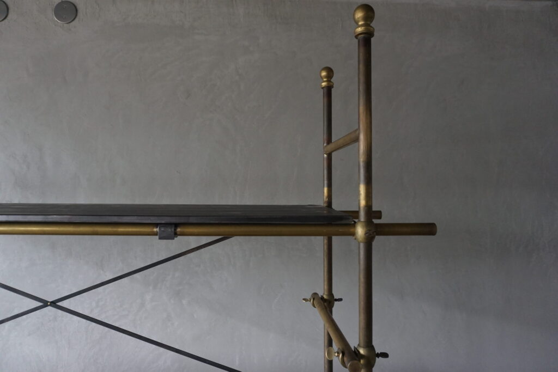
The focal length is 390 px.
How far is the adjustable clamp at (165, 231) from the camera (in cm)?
91.5
